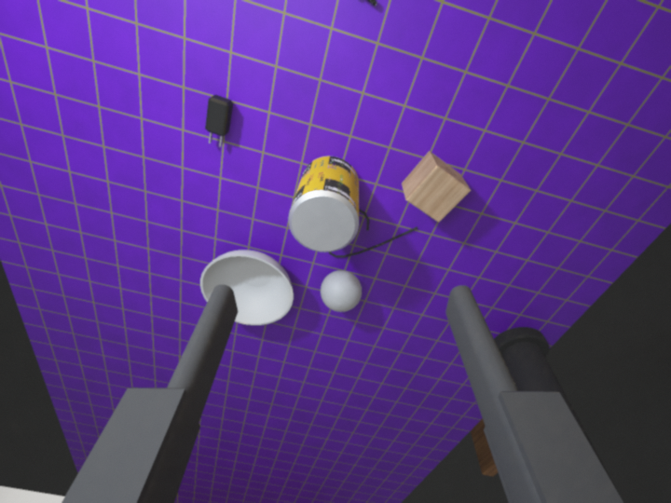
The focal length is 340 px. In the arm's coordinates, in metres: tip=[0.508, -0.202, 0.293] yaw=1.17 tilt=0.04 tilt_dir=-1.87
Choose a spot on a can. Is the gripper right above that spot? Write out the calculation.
Can: pixel (326, 205)
Going straight down, the gripper lands at: (351, 136)
Gap right in the image: about -0.022 m
Gap up in the image: about -0.038 m
Image right, in the arm's axes = (cos(yaw), sin(yaw)) = (cos(1.17), sin(1.17)) = (0.390, 0.921)
Image up, in the arm's axes = (-sin(yaw), cos(yaw)) = (-0.921, 0.390)
Move = gap right * image right + gap up * image up = -0.022 * (0.390, 0.921) + (-0.038) * (-0.921, 0.390) = (0.026, -0.035) m
New position = tip + move = (0.508, -0.202) + (0.026, -0.035) = (0.534, -0.237) m
Length of the move = sqrt(0.026^2 + (-0.035)^2) = 0.044 m
Lined up (within 0.02 m)? 0.044 >= 0.02, so no
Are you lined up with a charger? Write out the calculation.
Charger: pixel (218, 116)
Going straight down, the gripper lands at: (351, 136)
Gap right in the image: about -0.150 m
Gap up in the image: about 0.026 m
Image right, in the arm's axes = (cos(yaw), sin(yaw)) = (cos(1.17), sin(1.17)) = (0.390, 0.921)
Image up, in the arm's axes = (-sin(yaw), cos(yaw)) = (-0.921, 0.390)
Move = gap right * image right + gap up * image up = -0.150 * (0.390, 0.921) + 0.026 * (-0.921, 0.390) = (-0.082, -0.128) m
New position = tip + move = (0.508, -0.202) + (-0.082, -0.128) = (0.426, -0.330) m
Length of the move = sqrt((-0.082)^2 + (-0.128)^2) = 0.152 m
Lined up (within 0.02 m)? 0.152 >= 0.02, so no
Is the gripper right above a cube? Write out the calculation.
Cube: pixel (434, 187)
Going straight down, the gripper lands at: (351, 136)
Gap right in the image: about 0.096 m
Gap up in the image: about -0.042 m
Image right, in the arm's axes = (cos(yaw), sin(yaw)) = (cos(1.17), sin(1.17)) = (0.390, 0.921)
Image up, in the arm's axes = (-sin(yaw), cos(yaw)) = (-0.921, 0.390)
Move = gap right * image right + gap up * image up = 0.096 * (0.390, 0.921) + (-0.042) * (-0.921, 0.390) = (0.076, 0.072) m
New position = tip + move = (0.508, -0.202) + (0.076, 0.072) = (0.584, -0.130) m
Length of the move = sqrt(0.076^2 + 0.072^2) = 0.105 m
Lined up (within 0.02 m)? 0.105 >= 0.02, so no
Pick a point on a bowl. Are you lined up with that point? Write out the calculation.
Bowl: pixel (251, 285)
Going straight down, the gripper lands at: (351, 136)
Gap right in the image: about -0.156 m
Gap up in the image: about -0.235 m
Image right, in the arm's axes = (cos(yaw), sin(yaw)) = (cos(1.17), sin(1.17)) = (0.390, 0.921)
Image up, in the arm's axes = (-sin(yaw), cos(yaw)) = (-0.921, 0.390)
Move = gap right * image right + gap up * image up = -0.156 * (0.390, 0.921) + (-0.235) * (-0.921, 0.390) = (0.156, -0.235) m
New position = tip + move = (0.508, -0.202) + (0.156, -0.235) = (0.664, -0.437) m
Length of the move = sqrt(0.156^2 + (-0.235)^2) = 0.282 m
Lined up (within 0.02 m)? 0.282 >= 0.02, so no
